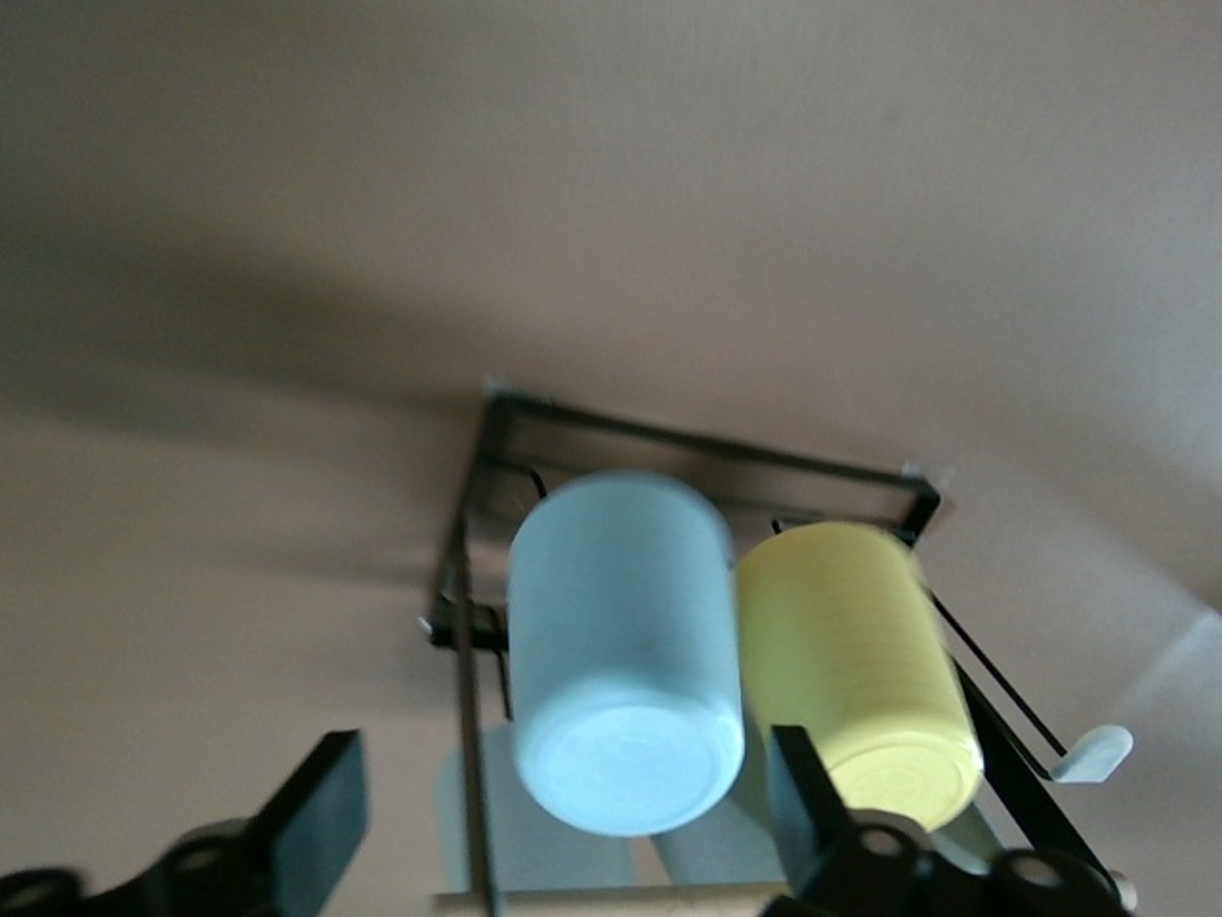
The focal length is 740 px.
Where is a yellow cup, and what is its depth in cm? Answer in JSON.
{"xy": [842, 650], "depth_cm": 21.2}
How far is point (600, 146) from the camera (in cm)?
25.7
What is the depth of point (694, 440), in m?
0.332
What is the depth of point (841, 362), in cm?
32.9
